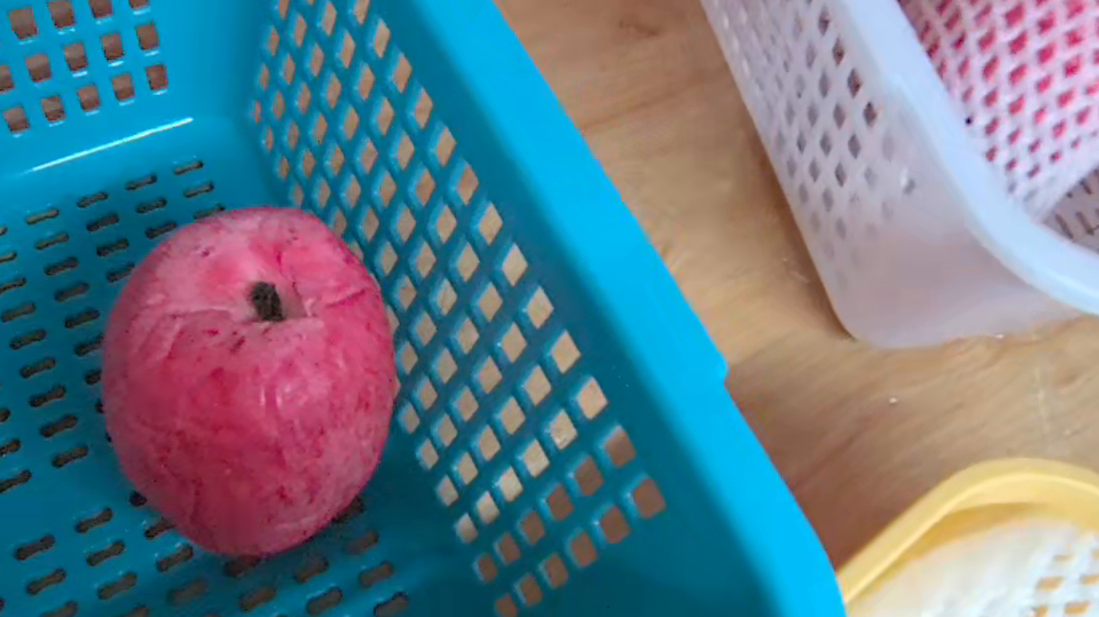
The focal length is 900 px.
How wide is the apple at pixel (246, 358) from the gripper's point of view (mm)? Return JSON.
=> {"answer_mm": 68}
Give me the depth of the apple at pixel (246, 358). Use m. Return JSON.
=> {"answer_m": 0.186}
